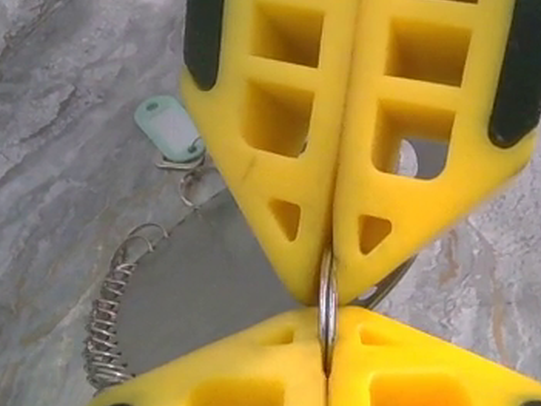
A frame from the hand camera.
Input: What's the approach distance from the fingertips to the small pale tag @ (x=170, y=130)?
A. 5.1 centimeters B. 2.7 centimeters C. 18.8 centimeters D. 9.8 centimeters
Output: C. 18.8 centimeters
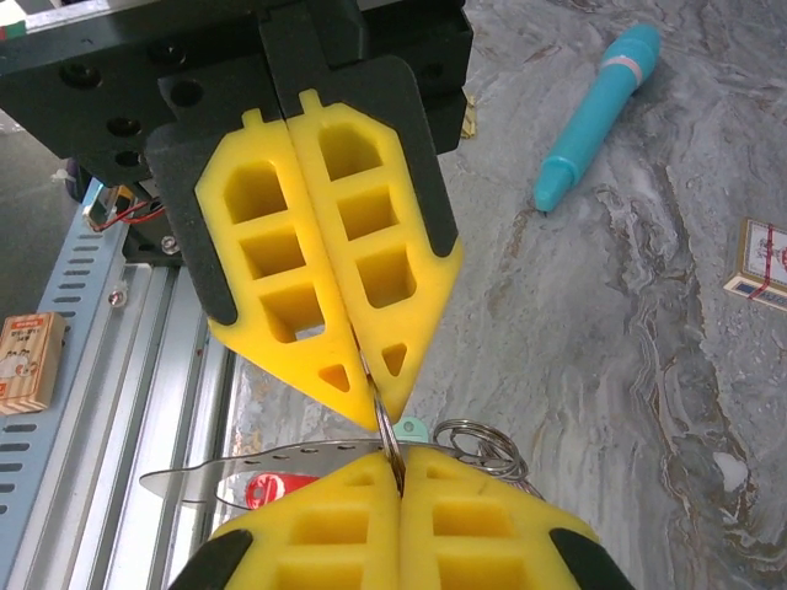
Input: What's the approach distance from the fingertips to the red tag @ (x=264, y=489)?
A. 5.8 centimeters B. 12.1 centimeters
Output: B. 12.1 centimeters
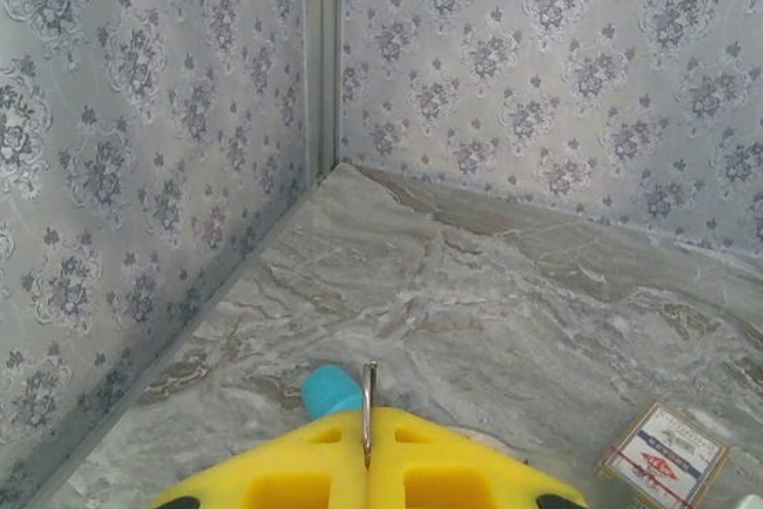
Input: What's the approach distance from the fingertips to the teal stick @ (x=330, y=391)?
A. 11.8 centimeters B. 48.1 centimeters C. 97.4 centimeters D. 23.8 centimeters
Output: D. 23.8 centimeters
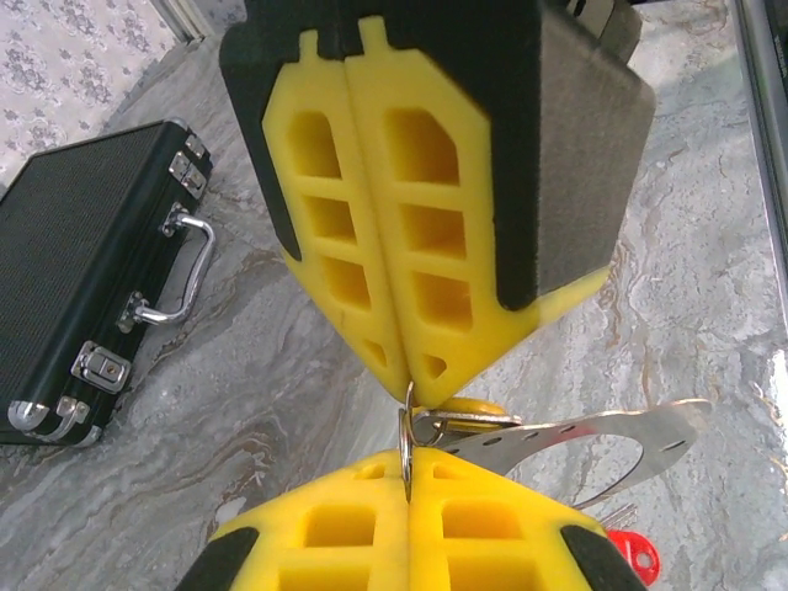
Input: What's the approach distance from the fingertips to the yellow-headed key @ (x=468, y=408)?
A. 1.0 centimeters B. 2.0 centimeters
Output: B. 2.0 centimeters
